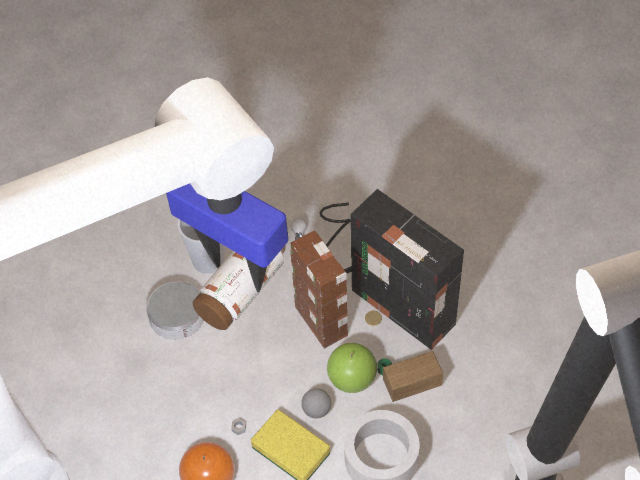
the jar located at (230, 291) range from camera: 1.8 metres
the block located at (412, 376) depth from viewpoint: 1.9 metres
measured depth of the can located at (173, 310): 2.0 metres
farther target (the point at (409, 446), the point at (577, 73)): the point at (577, 73)
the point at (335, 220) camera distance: 2.1 metres
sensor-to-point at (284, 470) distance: 1.9 metres
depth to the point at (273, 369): 2.0 metres
